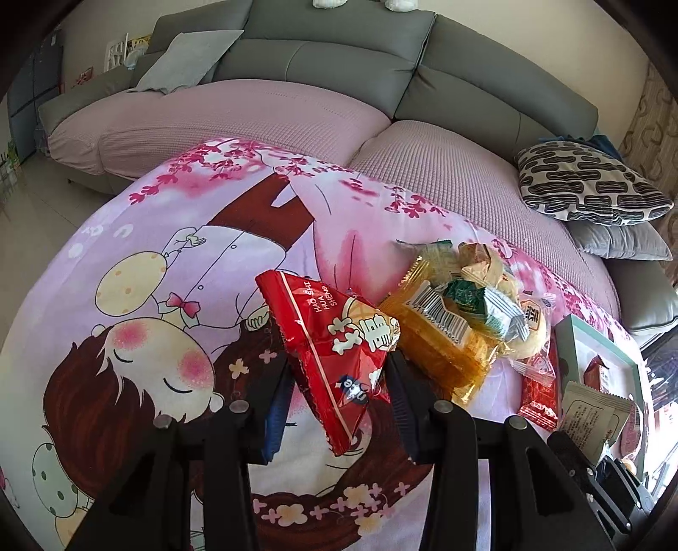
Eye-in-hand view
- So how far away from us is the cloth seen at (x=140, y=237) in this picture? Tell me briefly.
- The cloth seen at (x=140, y=237) is at a depth of 177 mm.
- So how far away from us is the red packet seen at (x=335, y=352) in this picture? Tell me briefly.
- The red packet seen at (x=335, y=352) is at a depth of 92 mm.
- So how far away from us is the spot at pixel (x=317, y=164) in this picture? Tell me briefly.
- The spot at pixel (x=317, y=164) is at a depth of 315 mm.
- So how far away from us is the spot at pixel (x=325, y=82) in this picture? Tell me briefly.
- The spot at pixel (x=325, y=82) is at a depth of 663 mm.
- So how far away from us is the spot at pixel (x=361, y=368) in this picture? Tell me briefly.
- The spot at pixel (x=361, y=368) is at a depth of 91 mm.
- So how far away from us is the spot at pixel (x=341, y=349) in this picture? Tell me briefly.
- The spot at pixel (x=341, y=349) is at a depth of 92 mm.
